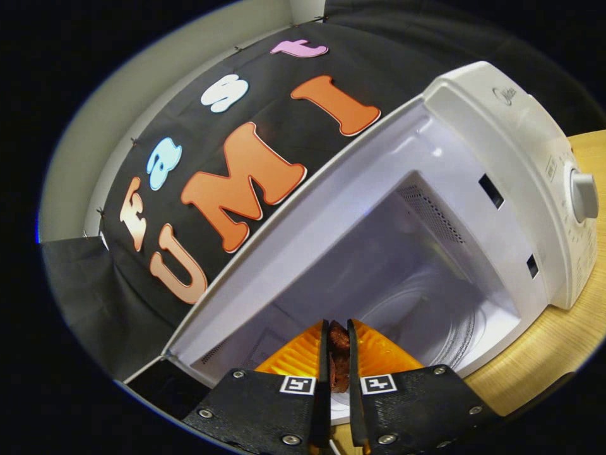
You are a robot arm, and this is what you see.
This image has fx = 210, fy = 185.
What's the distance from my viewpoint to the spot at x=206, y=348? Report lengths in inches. around 4.4 in
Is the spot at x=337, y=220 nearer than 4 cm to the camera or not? nope
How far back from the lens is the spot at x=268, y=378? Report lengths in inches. around 2.5 in
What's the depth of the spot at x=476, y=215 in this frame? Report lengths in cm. around 7.9 cm
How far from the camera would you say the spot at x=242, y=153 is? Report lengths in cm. around 58.5 cm
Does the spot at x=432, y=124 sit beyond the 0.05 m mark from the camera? yep
